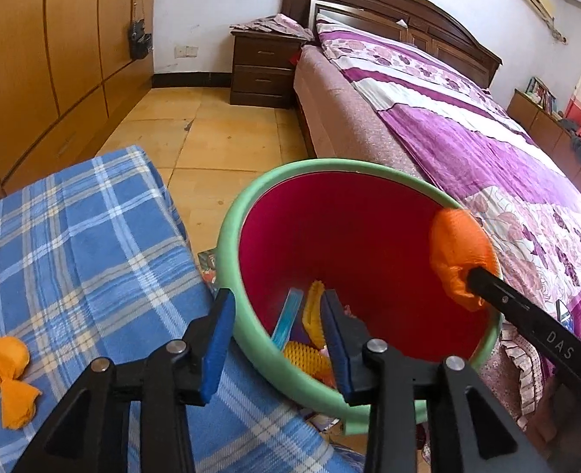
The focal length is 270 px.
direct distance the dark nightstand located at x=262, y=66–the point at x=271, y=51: 11.5 centimeters
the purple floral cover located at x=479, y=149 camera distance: 63.3 centimeters
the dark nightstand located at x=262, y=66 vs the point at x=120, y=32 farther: the dark nightstand located at x=262, y=66
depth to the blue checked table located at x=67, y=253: 16.9 centimeters
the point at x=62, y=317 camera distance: 13.7 centimeters
